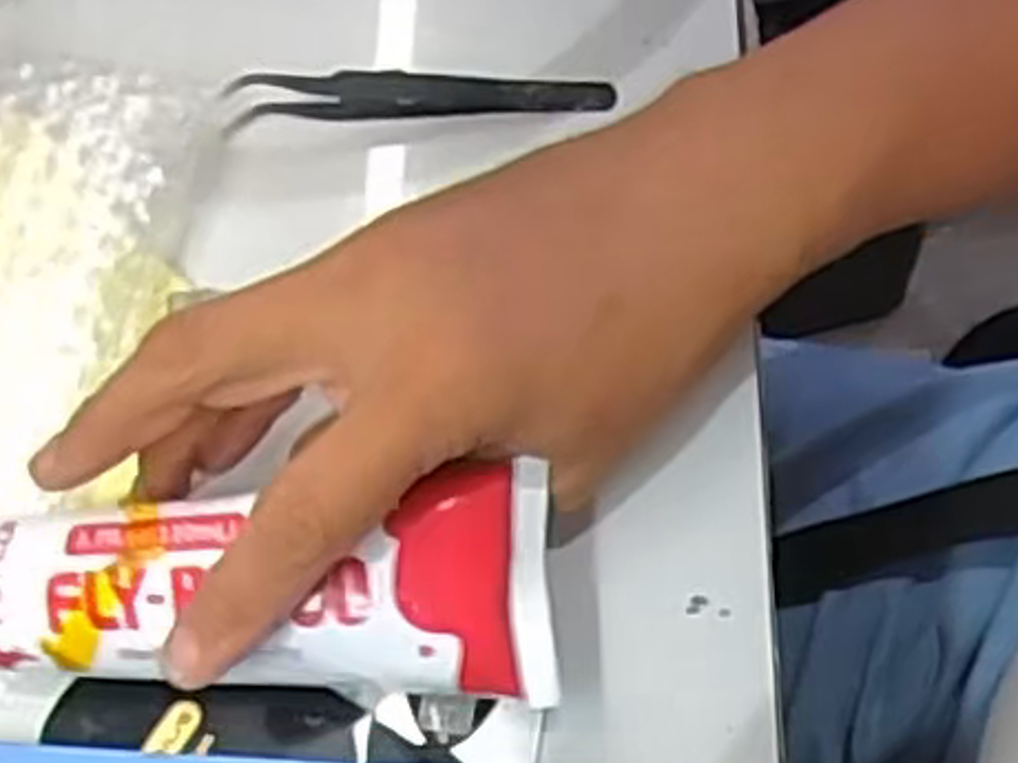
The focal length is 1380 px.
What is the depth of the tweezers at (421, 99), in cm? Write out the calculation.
Edge pixels: (226, 95), (616, 90)
Physical span across the line of sight ≈ 11.7 cm
Apparent span = √((616 - 226)² + (95 - 90)²) = 390 px
Depth = focal length × physical span / apparent span = 1380 × 11.7 / 390 = 41.4 cm
